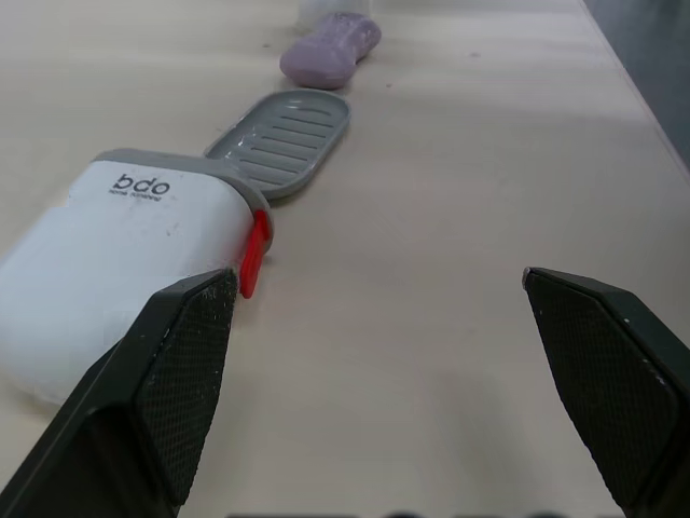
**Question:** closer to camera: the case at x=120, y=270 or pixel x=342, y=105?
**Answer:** the case at x=120, y=270

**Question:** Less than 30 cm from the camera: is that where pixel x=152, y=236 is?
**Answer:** yep

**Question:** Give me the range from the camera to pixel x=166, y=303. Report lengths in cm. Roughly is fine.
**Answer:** 7 cm

